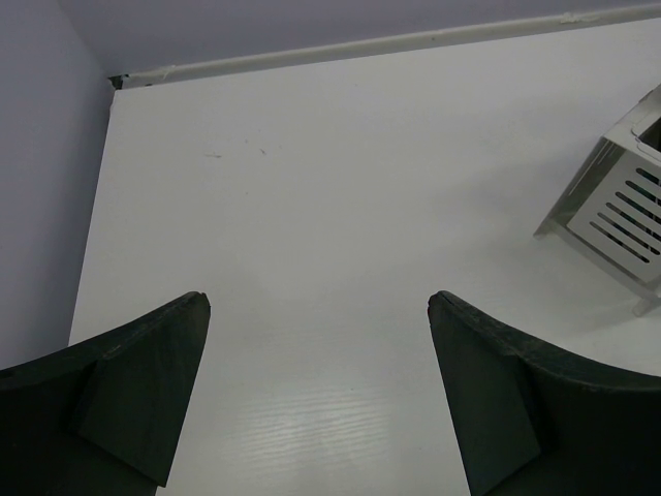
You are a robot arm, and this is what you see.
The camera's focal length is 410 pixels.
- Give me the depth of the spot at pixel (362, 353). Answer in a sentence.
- It's roughly 0.332 meters from the lens.
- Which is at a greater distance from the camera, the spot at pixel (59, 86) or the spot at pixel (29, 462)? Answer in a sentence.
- I think the spot at pixel (59, 86).
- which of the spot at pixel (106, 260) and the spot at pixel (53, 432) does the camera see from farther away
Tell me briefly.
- Farther: the spot at pixel (106, 260)
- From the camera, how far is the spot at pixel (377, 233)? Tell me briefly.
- Depth: 0.386 meters.
